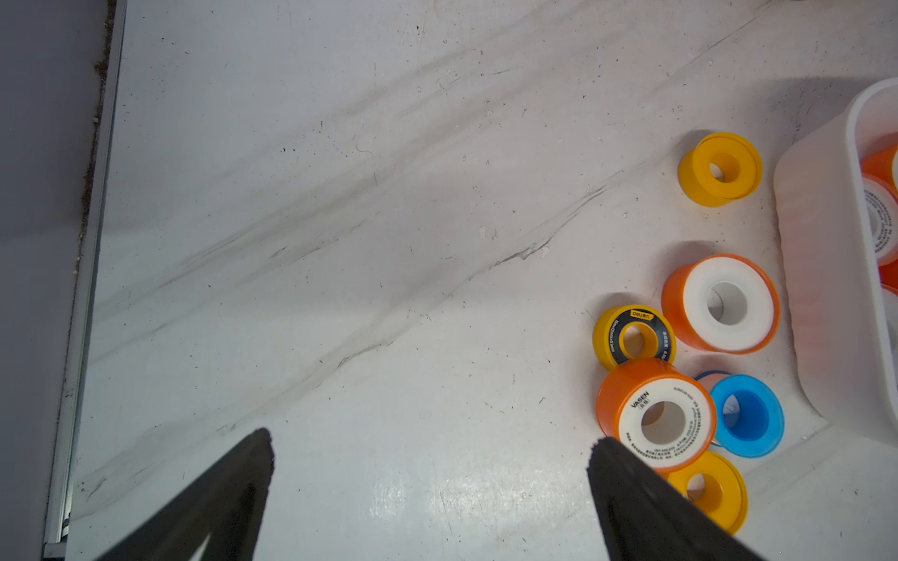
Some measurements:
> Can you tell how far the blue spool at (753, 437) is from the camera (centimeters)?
23.0
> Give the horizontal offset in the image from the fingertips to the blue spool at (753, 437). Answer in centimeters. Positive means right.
+22.8
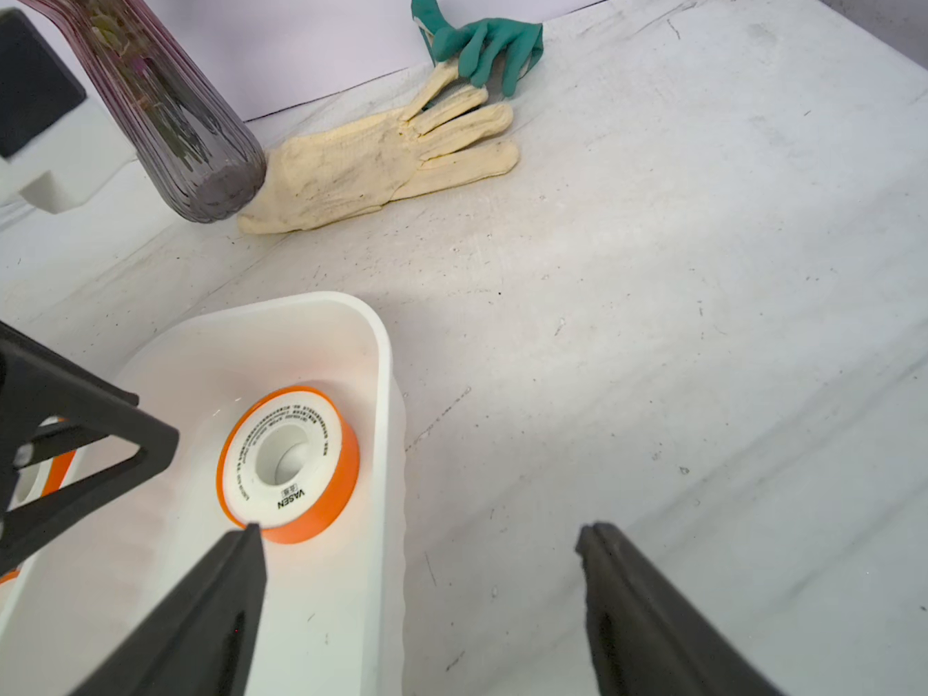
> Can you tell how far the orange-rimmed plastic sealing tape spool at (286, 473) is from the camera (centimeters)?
24.6
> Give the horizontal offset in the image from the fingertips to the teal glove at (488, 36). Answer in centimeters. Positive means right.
+6.2
